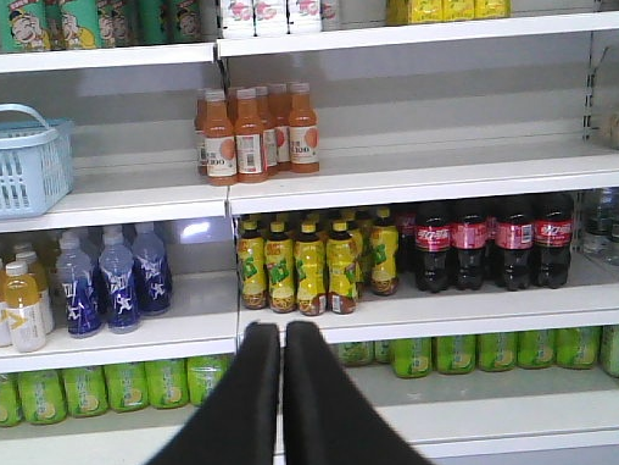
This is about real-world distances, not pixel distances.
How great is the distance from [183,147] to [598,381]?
111.6 centimetres

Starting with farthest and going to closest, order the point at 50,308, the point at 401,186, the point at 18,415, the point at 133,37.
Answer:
the point at 18,415
the point at 133,37
the point at 50,308
the point at 401,186

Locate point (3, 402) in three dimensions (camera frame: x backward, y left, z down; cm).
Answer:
(-138.0, 70.7, 39.1)

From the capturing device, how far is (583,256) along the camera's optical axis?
158.1cm

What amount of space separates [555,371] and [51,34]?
1.364m

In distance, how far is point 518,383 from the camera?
148.9cm

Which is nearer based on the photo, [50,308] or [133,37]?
[50,308]

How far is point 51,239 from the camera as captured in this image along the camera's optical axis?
126.6cm

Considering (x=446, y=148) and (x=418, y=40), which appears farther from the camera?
(x=446, y=148)

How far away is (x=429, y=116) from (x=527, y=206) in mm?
290

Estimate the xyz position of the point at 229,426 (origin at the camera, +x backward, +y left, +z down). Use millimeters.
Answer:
(-81, 11, 26)

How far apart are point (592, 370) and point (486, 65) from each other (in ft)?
2.579

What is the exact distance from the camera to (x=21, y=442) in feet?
4.425

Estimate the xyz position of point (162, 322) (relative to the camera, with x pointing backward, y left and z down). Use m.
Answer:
(-1.168, 0.286, 0.176)

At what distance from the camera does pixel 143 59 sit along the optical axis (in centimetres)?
106.3

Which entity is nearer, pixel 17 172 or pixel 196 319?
pixel 17 172

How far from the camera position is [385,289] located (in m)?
1.217

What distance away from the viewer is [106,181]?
3.994 ft

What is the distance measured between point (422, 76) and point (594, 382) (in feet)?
2.734

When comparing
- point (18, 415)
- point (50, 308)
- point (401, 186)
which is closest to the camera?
point (401, 186)

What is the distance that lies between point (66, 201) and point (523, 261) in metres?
0.887

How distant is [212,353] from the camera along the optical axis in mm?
1116

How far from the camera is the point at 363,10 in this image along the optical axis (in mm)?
1404
